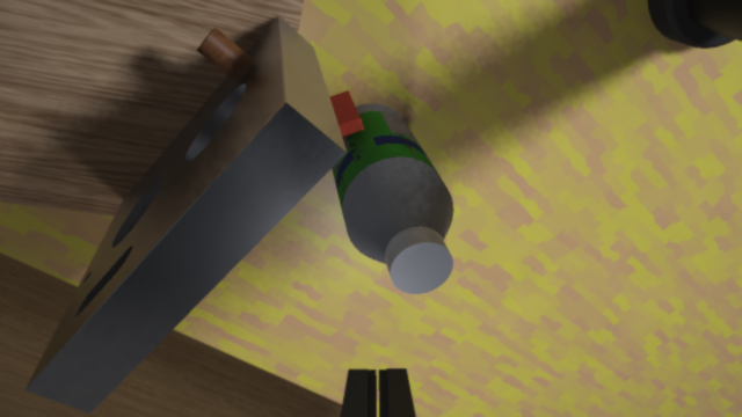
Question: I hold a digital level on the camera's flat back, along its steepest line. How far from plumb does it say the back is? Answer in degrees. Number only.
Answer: 57

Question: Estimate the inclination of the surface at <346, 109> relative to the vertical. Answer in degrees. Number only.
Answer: 0

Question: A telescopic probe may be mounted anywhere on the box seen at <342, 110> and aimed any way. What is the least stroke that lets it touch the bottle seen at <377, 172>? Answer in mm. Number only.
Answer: 5

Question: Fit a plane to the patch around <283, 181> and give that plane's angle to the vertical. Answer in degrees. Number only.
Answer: 90

